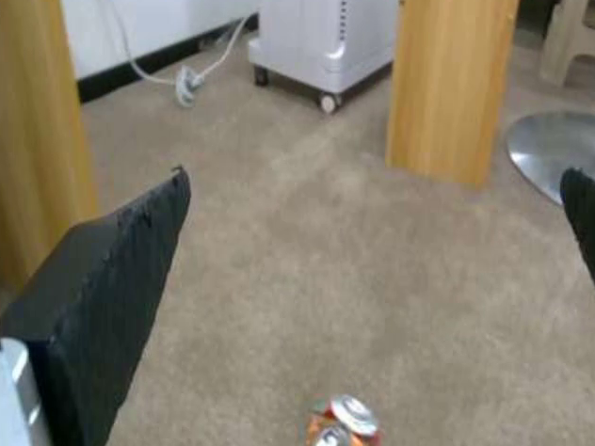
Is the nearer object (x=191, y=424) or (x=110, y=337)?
(x=110, y=337)

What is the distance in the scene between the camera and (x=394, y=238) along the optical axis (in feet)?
2.831

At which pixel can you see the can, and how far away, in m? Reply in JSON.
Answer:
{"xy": [338, 438], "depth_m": 0.535}

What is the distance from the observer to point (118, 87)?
1.362 metres

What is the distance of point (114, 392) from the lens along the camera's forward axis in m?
0.093

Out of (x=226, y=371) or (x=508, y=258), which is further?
(x=508, y=258)

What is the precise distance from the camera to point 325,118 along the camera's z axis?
4.030 ft

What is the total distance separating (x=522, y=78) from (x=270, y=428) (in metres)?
1.336

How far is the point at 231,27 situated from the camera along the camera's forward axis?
169.6cm

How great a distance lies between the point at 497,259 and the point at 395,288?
211 mm

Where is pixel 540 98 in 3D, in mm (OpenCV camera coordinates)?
(770, -295, 1355)

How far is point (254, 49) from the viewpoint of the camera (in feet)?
4.397

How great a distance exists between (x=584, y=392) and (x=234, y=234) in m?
0.601

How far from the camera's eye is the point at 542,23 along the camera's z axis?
1.974 m

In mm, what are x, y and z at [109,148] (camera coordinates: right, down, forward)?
(-435, -133, 1103)

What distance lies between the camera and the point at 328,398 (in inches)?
24.45

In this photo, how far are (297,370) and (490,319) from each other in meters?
0.317

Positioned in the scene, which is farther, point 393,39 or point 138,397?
point 393,39
